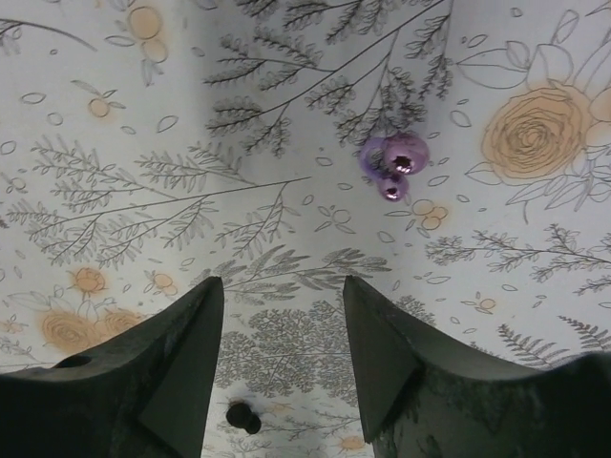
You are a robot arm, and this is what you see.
camera to the spot at column 36, row 192 distance pls
[centimeters] Leave out the unit.
19.6
Please report the distance between the lens and the spot at column 465, row 178. [centimeters] Leave out the unit.
18.0
Tell me the distance from the viewpoint to the spot at column 88, row 372. [centimeters] Leave out the unit.
6.3
Distance, the spot at column 36, row 192 to the spot at column 88, row 372, in centimeters? Leave out the unit.
17.1
Depth-wise, which is further back, the spot at column 231, row 65 or the spot at column 6, row 183?
spot at column 6, row 183
Any idea how far the spot at column 152, row 147 is from the spot at column 450, row 108, in centimeters? Leave out the unit.
12.5
